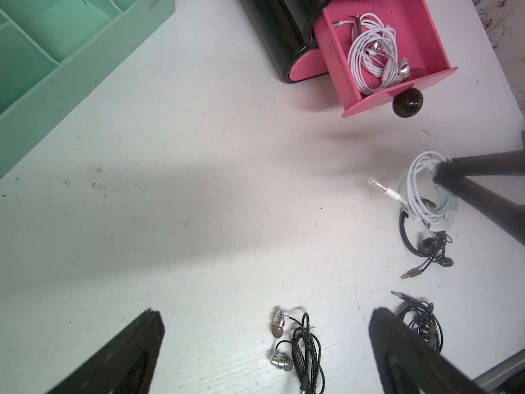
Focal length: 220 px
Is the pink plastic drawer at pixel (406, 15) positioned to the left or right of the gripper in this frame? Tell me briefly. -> Right.
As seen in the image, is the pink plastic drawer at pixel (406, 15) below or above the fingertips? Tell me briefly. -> The pink plastic drawer at pixel (406, 15) appears above the fingertips in the image.
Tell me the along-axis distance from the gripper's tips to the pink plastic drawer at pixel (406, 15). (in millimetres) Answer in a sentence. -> I'd say 300 mm.
